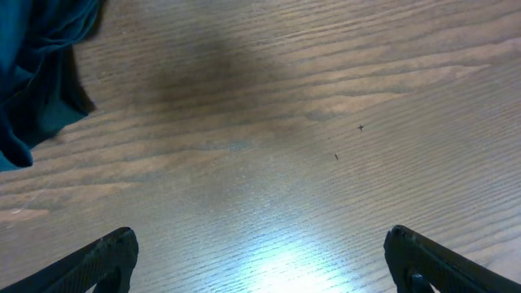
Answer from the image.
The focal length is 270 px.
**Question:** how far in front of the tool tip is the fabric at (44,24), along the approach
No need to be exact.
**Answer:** 126 mm

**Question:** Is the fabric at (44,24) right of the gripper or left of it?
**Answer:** left

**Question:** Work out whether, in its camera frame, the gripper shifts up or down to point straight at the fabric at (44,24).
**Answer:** up

